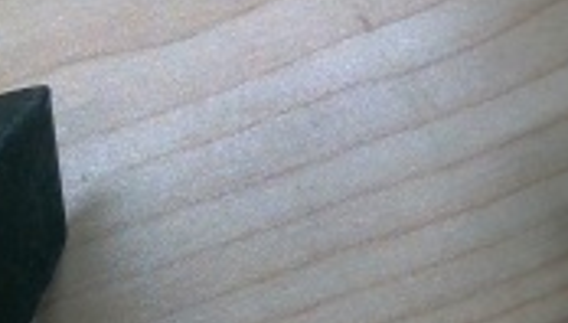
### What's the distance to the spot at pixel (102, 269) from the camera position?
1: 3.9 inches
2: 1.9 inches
1

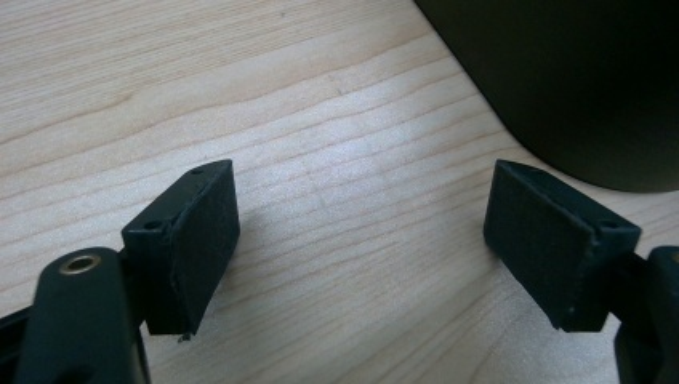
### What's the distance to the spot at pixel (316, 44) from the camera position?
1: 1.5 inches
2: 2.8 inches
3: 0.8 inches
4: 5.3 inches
4

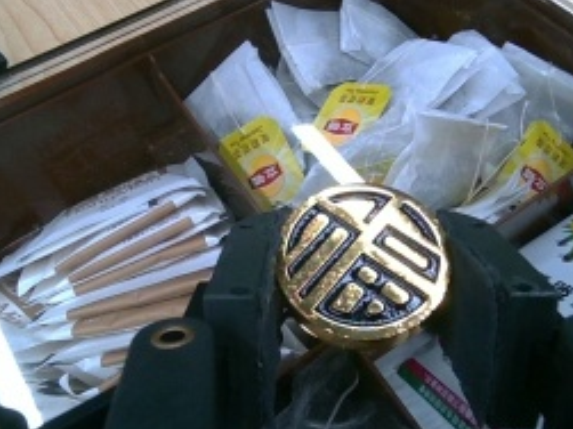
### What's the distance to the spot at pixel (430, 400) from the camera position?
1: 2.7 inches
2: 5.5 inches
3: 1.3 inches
2

